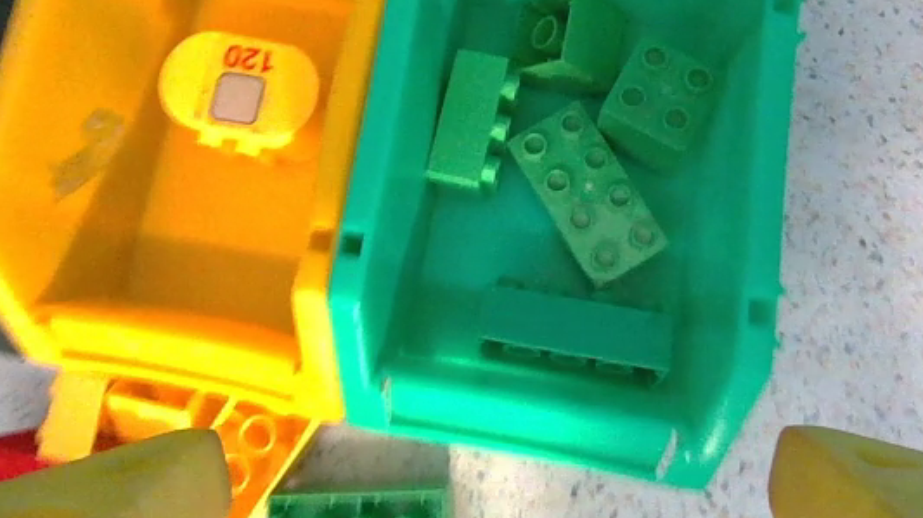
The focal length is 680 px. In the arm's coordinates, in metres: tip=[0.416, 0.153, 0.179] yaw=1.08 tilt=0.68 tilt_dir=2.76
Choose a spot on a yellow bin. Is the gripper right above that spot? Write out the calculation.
Yellow bin: at (158, 259)
Spot straight below the gripper: (529, 407)
Gap right in the picture ≈ -0.150 m
Gap up in the picture ≈ 0.055 m
Picture right, in the arm's axes = (cos(yaw), sin(yaw)) = (cos(1.08), sin(1.08)) = (0.471, 0.882)
Picture up, in the arm's axes = (-sin(yaw), cos(yaw)) = (-0.882, 0.471)
Move = gap right * picture right + gap up * picture up = -0.150 * (0.471, 0.882) + 0.055 * (-0.882, 0.471) = (-0.119, -0.106) m
Goal = tip + move = (0.416, 0.153) + (-0.119, -0.106) = (0.297, 0.047) m
Distance to move = sqrt((-0.119)^2 + (-0.106)^2) = 0.159 m
Lined up (within 0.02 m)? 0.159 >= 0.02, so no
